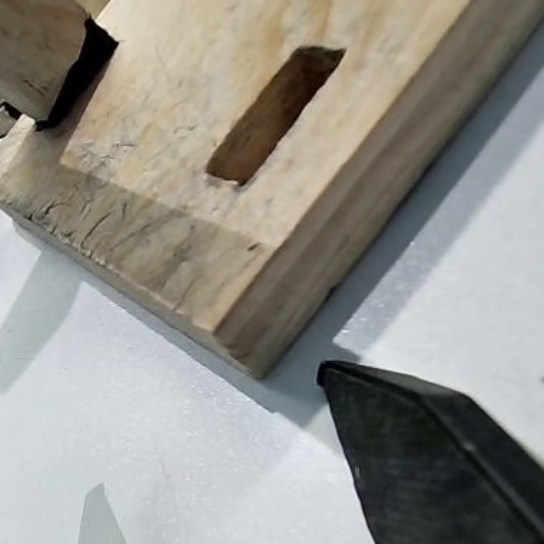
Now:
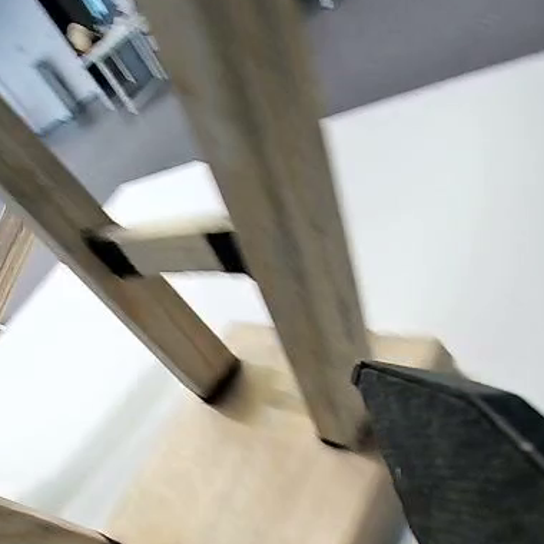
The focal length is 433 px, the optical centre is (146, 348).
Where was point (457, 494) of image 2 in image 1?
on the gripper
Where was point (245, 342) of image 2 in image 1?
out of view
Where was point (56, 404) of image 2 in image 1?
hidden
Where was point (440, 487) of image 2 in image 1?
on the gripper
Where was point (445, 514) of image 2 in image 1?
on the gripper
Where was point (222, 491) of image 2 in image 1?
out of view
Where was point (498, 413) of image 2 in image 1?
on the gripper
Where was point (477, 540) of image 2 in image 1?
on the gripper
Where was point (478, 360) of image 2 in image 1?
out of view
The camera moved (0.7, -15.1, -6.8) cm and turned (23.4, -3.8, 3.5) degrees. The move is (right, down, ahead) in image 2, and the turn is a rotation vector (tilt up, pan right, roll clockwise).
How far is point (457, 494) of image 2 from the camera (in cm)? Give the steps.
Same point in image 1: it moves with the camera, so can't triangulate
Estimated depth ≈ 6.4 cm
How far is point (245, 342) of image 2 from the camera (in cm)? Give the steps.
Same point in image 1: out of view, so can't triangulate
Estimated depth ≈ 28.8 cm
